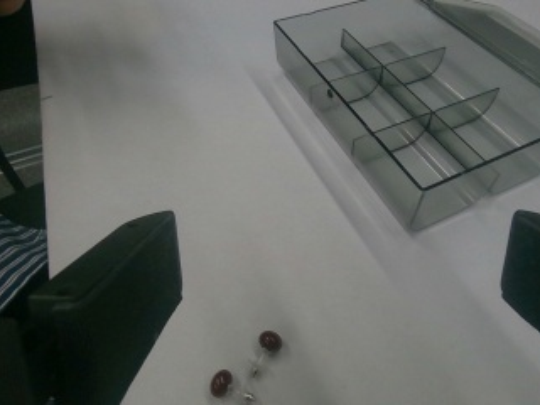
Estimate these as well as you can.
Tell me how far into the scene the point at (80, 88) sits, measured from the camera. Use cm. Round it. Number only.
31
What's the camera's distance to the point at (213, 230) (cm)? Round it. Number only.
22
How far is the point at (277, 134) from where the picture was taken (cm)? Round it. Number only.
27
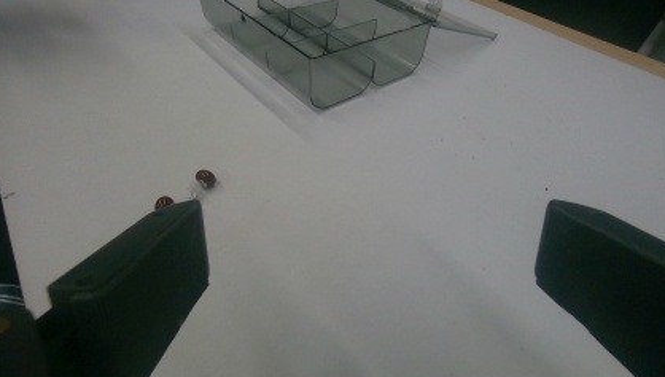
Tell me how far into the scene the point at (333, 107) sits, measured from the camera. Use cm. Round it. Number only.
27
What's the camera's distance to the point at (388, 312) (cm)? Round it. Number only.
16
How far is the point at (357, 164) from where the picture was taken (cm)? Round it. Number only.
23
